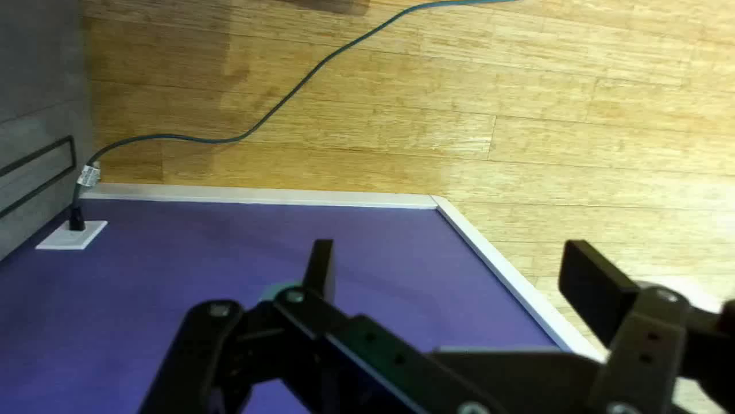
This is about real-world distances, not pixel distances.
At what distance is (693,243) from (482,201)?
953 mm

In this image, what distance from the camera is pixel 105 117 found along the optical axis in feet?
3.446

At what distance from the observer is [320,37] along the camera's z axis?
3.520 ft

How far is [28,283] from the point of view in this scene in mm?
689

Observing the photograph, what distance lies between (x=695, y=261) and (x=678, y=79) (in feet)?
2.571

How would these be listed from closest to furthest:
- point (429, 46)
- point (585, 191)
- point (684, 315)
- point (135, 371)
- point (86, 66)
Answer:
point (684, 315) → point (135, 371) → point (86, 66) → point (429, 46) → point (585, 191)

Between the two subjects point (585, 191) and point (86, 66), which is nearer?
point (86, 66)

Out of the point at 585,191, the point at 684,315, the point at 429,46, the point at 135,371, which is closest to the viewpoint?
the point at 684,315

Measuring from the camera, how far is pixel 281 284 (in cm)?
78.0

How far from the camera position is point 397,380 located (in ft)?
0.256

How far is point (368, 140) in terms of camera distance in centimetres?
122.0

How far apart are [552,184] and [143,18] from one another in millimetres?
1273

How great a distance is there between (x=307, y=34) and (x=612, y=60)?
91.3 cm

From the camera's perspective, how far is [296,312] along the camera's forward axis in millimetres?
108

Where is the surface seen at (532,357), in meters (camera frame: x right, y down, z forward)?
(0.036, 0.033, 0.095)

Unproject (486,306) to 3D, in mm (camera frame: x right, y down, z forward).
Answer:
(223, 186, 807)

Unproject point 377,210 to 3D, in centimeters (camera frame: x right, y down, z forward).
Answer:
(2.1, 0.5, 119.0)

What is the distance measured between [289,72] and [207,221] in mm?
431

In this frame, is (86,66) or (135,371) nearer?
(135,371)

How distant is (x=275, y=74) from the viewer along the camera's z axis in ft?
3.573

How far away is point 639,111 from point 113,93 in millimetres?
1539

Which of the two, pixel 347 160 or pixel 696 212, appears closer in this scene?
pixel 347 160

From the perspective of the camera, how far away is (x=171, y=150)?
111.8 cm
